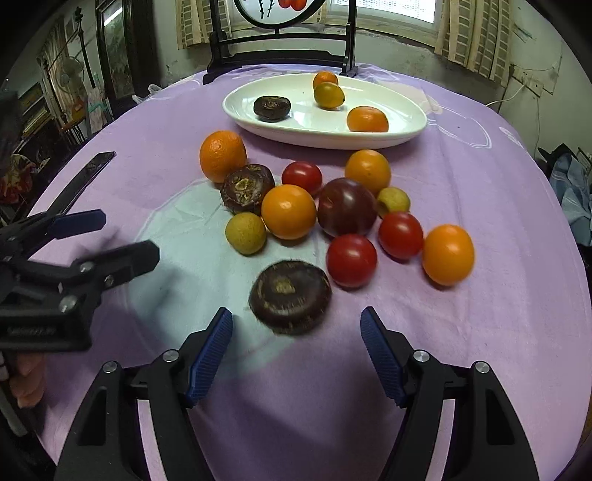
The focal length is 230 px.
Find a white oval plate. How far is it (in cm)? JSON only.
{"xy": [407, 137], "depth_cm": 17.9}
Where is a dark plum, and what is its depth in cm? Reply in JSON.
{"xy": [347, 207], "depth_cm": 12.7}
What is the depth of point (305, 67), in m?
0.415
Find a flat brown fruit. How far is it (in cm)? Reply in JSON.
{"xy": [291, 302], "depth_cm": 10.8}
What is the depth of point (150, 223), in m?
0.165
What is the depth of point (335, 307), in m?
0.126
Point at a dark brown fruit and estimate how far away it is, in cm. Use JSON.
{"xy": [272, 108], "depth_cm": 21.9}
